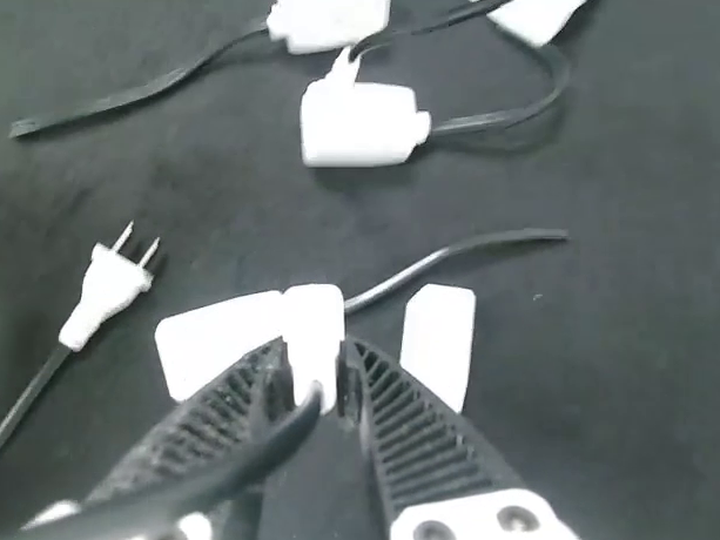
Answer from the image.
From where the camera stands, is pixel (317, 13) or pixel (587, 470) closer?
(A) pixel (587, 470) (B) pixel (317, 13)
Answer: (A)
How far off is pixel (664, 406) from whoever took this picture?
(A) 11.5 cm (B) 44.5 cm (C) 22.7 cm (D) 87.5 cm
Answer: (C)
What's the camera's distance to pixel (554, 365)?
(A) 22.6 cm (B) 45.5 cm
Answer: (A)
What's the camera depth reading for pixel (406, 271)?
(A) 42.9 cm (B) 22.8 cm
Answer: (B)
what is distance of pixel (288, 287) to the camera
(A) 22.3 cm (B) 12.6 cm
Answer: (A)
